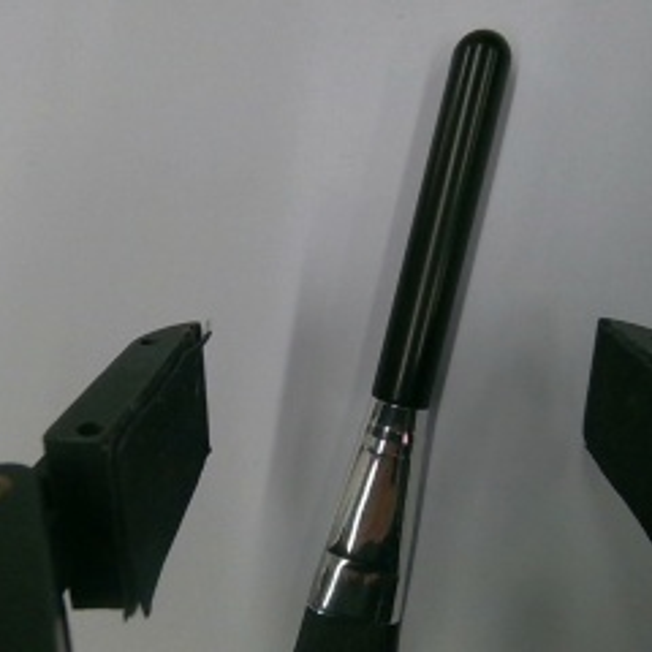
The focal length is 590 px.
1. I'd like to know the width of the silver ferrule at x=362, y=571.
1.5 cm.
2. Determine the length of the silver ferrule at x=362, y=571.
Options: 4.3 cm | 7.2 cm | 2.6 cm | 12.0 cm
4.3 cm
3. How far from the camera would you say the silver ferrule at x=362, y=571 is?
Options: 11.8 cm | 21.4 cm
11.8 cm
